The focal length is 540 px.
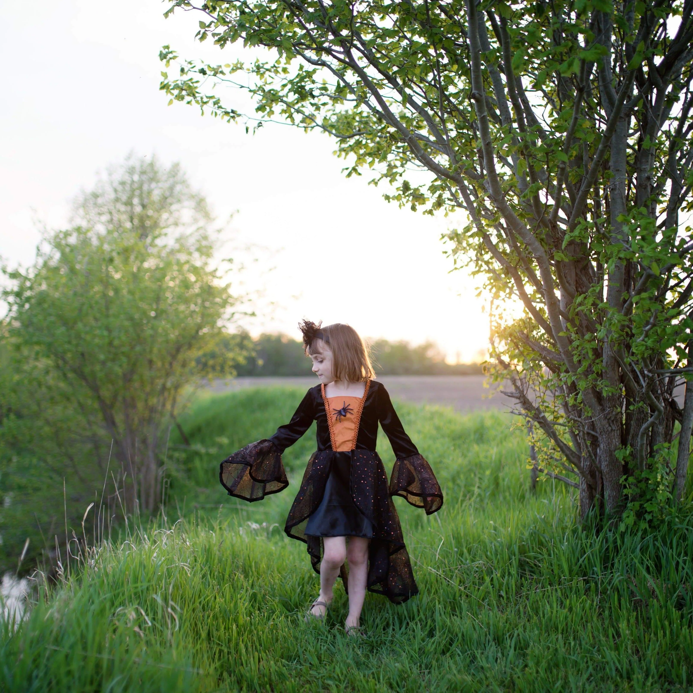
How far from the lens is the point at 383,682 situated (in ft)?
7.45

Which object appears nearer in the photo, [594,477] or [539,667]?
[539,667]

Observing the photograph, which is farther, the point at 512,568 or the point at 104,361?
the point at 104,361

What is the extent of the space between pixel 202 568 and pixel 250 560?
0.40m

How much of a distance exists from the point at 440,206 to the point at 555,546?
2090mm

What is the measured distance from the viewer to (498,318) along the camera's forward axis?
336cm

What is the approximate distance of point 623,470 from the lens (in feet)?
10.1

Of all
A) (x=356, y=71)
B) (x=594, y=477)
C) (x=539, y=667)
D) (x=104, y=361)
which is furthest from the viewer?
(x=104, y=361)

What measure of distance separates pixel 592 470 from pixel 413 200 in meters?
1.92

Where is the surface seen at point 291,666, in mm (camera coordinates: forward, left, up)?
(2469, 249, -1452)

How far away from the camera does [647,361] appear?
2711 millimetres

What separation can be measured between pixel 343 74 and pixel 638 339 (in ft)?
7.06

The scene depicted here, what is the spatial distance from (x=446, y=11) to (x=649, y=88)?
117cm

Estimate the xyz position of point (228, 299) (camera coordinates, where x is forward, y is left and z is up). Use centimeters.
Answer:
(884, 192, 77)

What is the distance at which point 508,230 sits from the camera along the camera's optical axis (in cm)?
289

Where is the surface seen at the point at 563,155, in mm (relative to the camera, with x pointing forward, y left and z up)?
(2211, -882, 777)

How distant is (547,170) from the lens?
2.57 metres

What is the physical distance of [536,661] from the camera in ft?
7.67

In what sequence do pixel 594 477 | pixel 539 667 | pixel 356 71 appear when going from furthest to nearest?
pixel 594 477 → pixel 356 71 → pixel 539 667

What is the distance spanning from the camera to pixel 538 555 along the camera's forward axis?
312cm

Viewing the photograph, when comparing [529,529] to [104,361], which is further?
[104,361]

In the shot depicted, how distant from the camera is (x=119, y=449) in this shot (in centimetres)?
845

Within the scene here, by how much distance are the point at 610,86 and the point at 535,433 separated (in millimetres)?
2044
